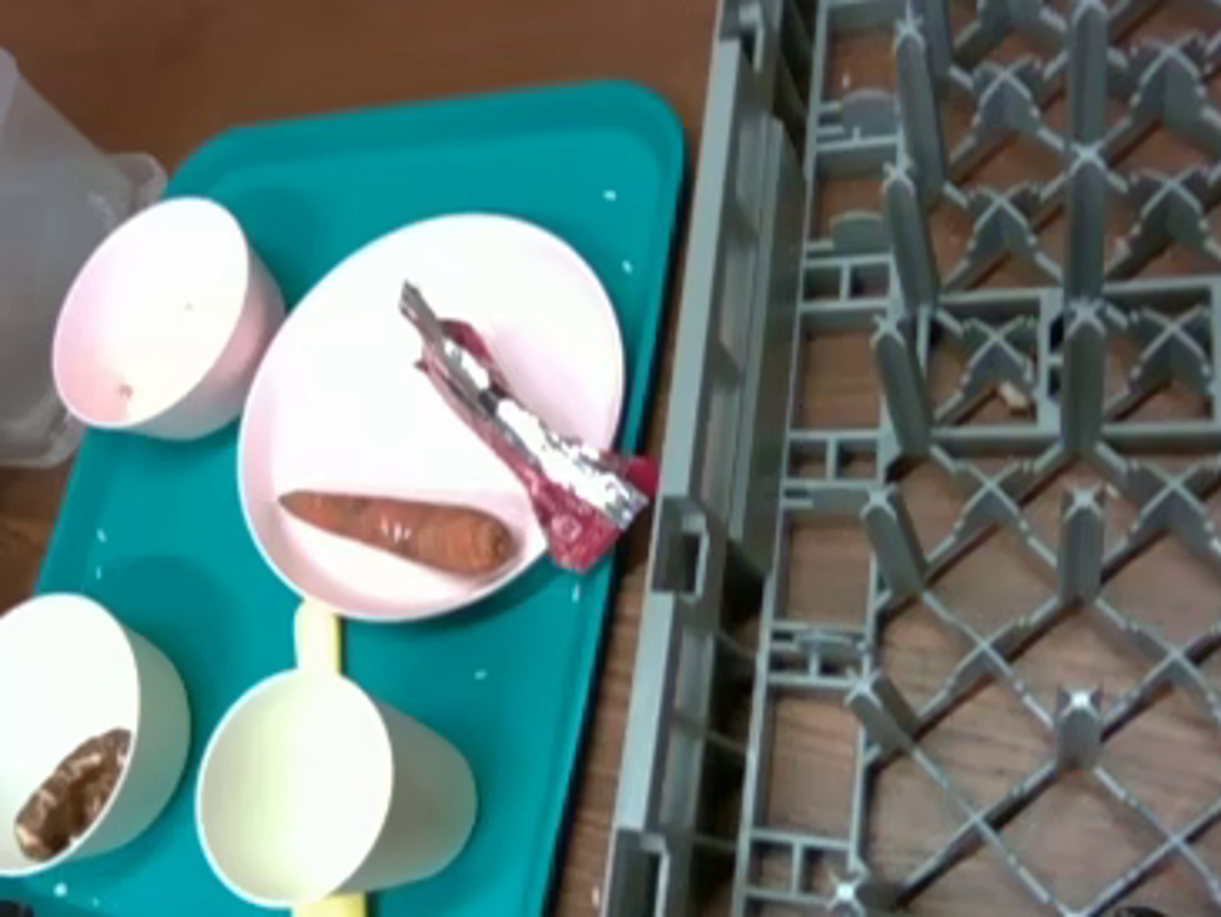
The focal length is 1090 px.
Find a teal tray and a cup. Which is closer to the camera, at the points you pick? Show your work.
Teal tray: at (556, 155), depth ≈ 49.9 cm
Cup: at (332, 784), depth ≈ 37.0 cm
Compare the depths: 37.0 < 49.9
Answer: cup
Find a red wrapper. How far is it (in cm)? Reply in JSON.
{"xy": [587, 483], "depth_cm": 39.9}
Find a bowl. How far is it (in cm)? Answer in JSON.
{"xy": [65, 681], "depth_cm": 50.1}
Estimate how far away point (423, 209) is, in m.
0.524
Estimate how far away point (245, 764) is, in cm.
37.2
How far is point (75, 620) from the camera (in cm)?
48.1
